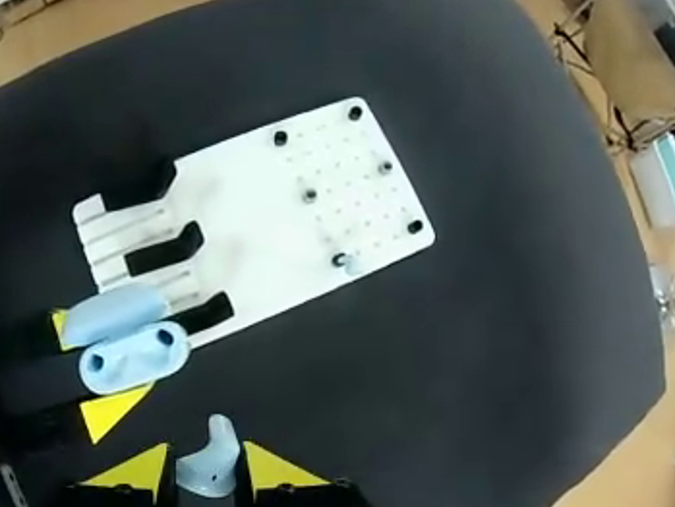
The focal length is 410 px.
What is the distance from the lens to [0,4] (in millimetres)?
1019

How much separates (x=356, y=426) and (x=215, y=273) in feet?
0.591

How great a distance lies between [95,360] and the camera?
0.148 metres

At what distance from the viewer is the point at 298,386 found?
330 millimetres

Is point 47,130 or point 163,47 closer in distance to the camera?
point 47,130

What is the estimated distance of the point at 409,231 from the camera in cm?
37.3

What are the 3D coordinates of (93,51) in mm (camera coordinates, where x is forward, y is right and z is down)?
(347, -242, -231)

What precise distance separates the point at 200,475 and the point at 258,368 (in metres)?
0.245

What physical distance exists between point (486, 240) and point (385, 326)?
14.1 centimetres

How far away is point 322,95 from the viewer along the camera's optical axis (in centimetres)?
38.7

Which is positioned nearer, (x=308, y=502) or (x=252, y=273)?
(x=308, y=502)

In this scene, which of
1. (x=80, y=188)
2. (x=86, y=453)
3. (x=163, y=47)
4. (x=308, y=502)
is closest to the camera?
(x=308, y=502)

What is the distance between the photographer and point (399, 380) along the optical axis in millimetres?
352

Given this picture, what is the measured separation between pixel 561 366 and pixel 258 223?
0.361 metres

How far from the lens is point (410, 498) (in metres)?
0.335

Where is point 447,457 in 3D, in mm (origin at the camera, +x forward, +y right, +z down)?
(351, 117, 187)

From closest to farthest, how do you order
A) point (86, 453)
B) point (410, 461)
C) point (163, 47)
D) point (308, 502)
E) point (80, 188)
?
point (308, 502)
point (86, 453)
point (80, 188)
point (410, 461)
point (163, 47)

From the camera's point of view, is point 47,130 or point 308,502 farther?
point 47,130

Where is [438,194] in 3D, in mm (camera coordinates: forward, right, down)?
(395, 101, -58)

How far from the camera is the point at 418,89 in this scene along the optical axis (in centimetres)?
41.6

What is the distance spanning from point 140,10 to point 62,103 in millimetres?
1198

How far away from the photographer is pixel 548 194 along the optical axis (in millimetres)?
436

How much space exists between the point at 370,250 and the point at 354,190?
56mm
